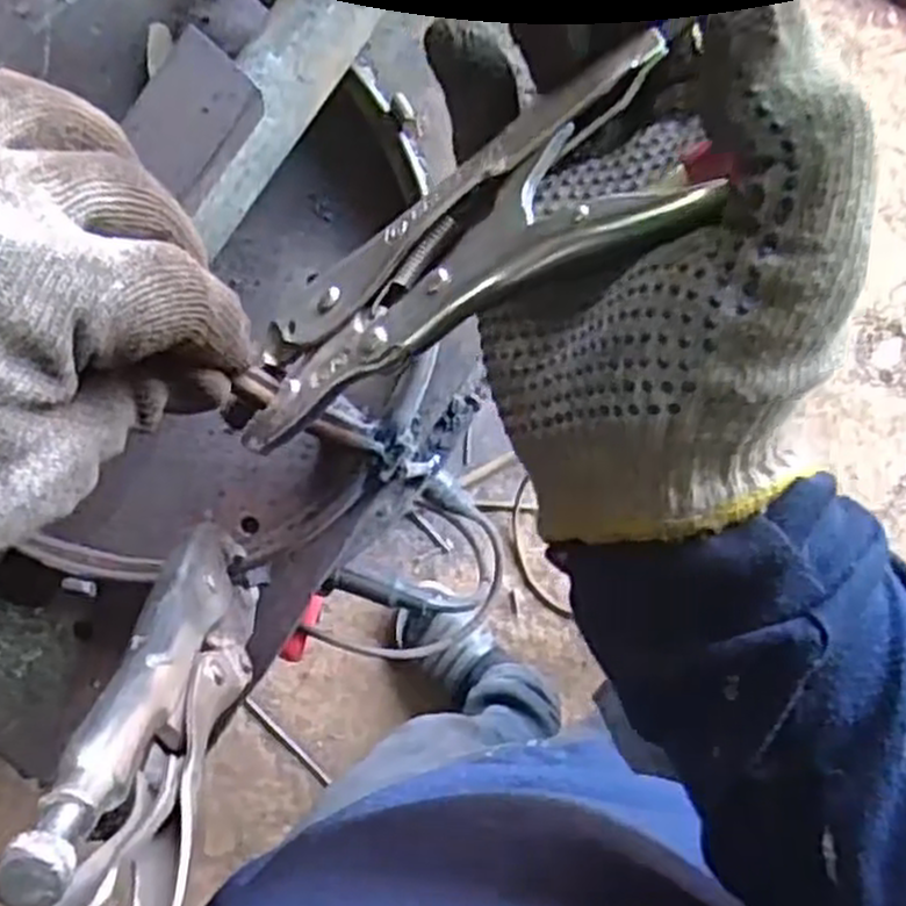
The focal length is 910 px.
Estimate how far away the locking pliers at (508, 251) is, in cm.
26.0
